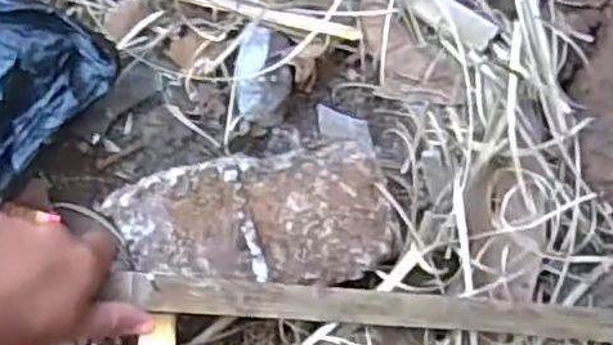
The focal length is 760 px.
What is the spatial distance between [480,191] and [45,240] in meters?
0.284

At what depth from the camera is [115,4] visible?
50.4cm

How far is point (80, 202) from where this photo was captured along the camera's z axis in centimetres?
51.3

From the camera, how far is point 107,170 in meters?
0.519

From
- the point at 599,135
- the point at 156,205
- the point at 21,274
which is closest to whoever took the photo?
the point at 21,274

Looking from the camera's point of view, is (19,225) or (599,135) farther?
(599,135)

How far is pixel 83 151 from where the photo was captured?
513 millimetres

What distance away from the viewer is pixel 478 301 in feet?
1.624

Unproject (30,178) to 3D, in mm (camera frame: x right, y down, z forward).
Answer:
(-182, 4, 492)

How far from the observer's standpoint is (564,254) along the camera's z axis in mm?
523

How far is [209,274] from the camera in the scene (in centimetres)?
46.2

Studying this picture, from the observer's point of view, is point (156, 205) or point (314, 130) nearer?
point (156, 205)

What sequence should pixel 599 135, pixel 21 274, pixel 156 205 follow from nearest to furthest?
1. pixel 21 274
2. pixel 156 205
3. pixel 599 135

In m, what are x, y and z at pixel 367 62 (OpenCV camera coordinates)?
(0.042, -0.076, 0.531)

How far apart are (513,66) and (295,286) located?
0.200 metres

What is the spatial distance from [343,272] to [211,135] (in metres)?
0.136

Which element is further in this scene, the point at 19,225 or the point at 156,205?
the point at 156,205

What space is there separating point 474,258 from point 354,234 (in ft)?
0.272

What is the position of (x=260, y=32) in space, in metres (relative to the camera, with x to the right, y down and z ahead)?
(-0.031, -0.094, 0.511)

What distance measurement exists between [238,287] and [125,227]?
0.077m

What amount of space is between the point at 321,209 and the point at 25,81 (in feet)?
0.675

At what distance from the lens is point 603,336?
0.508 meters

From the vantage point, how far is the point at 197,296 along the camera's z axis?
17.57 inches
